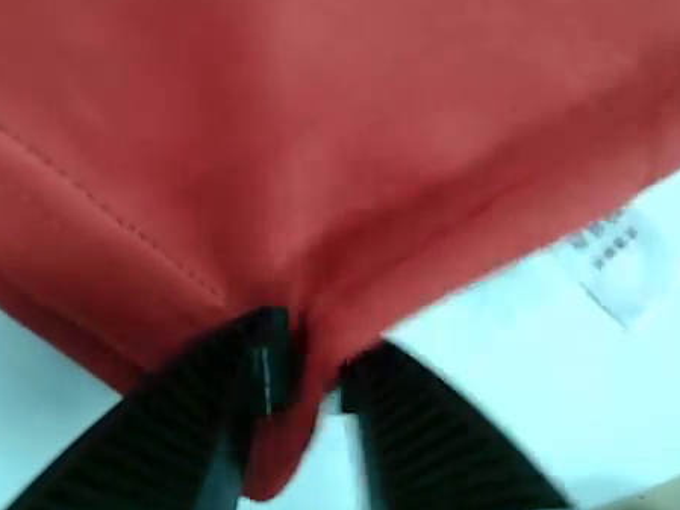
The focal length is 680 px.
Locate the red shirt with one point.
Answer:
(323, 97)

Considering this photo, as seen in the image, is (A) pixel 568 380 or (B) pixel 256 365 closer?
(B) pixel 256 365

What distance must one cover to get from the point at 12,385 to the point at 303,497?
0.227 ft

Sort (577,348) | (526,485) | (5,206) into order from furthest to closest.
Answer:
(577,348) > (5,206) > (526,485)

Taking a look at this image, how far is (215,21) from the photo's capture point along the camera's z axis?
0.343 ft

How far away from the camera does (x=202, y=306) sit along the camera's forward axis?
128 mm

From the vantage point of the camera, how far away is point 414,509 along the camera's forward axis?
86 mm

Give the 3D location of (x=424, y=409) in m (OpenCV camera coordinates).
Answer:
(0.013, 0.024, 0.106)

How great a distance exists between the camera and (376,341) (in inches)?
4.93

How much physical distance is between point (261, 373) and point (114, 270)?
0.032 metres

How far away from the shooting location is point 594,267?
0.451ft

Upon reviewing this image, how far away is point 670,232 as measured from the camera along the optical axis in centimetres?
13.6

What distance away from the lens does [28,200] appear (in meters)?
0.113

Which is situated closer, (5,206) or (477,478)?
(477,478)

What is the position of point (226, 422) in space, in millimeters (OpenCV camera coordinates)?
(-17, 25, 101)

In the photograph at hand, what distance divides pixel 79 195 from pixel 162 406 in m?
0.039

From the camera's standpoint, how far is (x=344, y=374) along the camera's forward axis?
0.403 feet

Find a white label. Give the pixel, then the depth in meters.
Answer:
[618, 256], 0.137 meters
